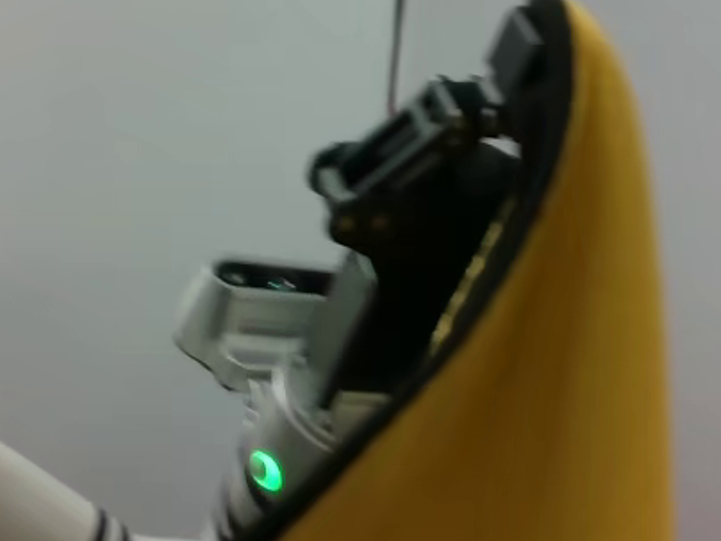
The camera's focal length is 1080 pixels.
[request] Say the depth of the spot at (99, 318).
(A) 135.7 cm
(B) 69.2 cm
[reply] (B) 69.2 cm
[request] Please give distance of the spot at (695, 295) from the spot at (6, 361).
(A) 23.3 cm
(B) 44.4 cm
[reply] (B) 44.4 cm
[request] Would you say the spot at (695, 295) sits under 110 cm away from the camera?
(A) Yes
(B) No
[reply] (A) Yes
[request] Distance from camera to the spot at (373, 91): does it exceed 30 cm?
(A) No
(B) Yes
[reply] (B) Yes
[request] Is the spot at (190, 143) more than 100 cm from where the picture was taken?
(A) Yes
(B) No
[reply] (B) No
